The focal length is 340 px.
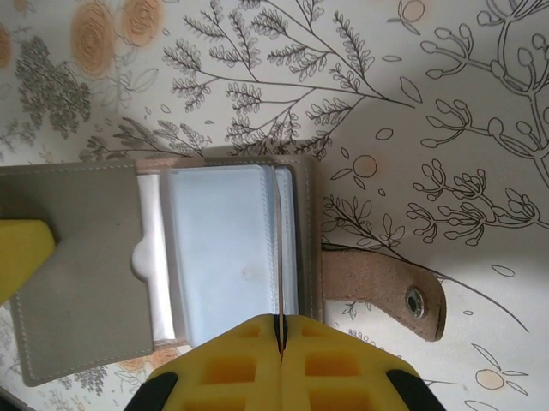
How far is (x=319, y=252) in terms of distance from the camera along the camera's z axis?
0.139 meters

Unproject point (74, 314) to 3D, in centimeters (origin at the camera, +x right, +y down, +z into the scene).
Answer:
(-9.7, 5.2, 15.9)

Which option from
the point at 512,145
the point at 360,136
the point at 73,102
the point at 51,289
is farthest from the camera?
the point at 73,102

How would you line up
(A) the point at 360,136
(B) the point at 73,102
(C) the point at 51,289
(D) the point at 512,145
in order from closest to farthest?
(D) the point at 512,145
(A) the point at 360,136
(C) the point at 51,289
(B) the point at 73,102

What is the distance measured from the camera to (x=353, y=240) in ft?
0.446

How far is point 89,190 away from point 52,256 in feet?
0.113

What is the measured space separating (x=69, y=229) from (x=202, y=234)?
6.2 cm

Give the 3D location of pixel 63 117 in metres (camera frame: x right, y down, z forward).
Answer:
(-0.139, -0.057, 0.217)

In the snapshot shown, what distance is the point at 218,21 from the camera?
5.87 inches

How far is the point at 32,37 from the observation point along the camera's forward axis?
0.218 meters

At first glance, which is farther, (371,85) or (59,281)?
(59,281)

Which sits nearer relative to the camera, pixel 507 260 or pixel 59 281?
pixel 507 260

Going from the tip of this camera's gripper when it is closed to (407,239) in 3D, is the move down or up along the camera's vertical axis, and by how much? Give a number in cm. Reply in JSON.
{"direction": "up", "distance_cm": 2.3}

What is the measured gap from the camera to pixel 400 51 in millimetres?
116

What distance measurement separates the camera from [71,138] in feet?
0.710

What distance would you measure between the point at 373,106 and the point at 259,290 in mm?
89

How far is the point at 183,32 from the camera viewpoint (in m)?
0.159

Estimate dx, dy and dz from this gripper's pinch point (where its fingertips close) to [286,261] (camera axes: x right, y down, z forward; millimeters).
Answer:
(2, -14, 37)

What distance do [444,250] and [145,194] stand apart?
0.441 feet

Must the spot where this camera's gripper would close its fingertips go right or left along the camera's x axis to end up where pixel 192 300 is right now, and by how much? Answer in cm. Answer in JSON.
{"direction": "left", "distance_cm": 4.3}

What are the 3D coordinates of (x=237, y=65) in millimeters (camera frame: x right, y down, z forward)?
(-18, -62, 148)

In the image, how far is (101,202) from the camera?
0.517ft

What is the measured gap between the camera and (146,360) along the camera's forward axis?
21.8 centimetres

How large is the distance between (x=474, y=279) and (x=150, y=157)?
6.43 inches

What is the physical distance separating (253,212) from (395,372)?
88 mm

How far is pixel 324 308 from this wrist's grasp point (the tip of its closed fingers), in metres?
0.058

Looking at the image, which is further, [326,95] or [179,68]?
[179,68]
